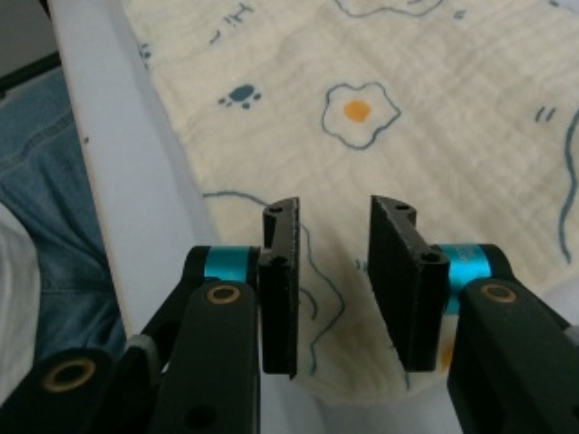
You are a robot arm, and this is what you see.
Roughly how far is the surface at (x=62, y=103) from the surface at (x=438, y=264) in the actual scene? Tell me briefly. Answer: A string stretched from the surface at (x=62, y=103) to the surface at (x=438, y=264) would measure 318 mm.
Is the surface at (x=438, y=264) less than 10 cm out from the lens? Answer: yes
